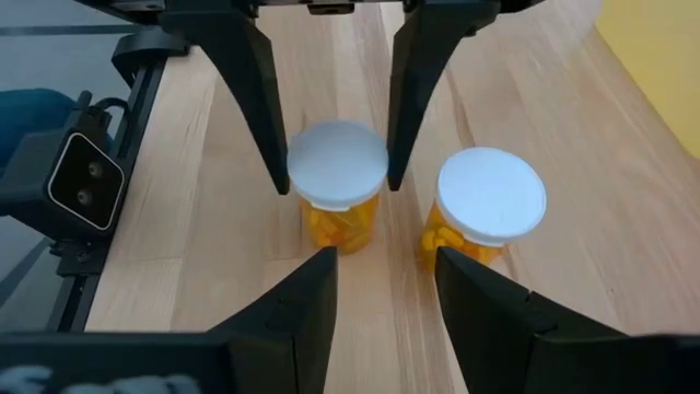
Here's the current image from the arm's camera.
<question>how much left or right till im lined up with the medicine bottle at (337, 164)</question>
<answer>0.017 m to the left</answer>
<question>How much farther forward along the tool axis is the medicine bottle at (337, 164) than the fingertips?</question>
<answer>0.055 m</answer>
<question>Give the vertical distance between the gripper's pointing direction and the medicine bottle at (337, 164) in the hand-mounted camera view.</question>
<answer>0.015 m up</answer>
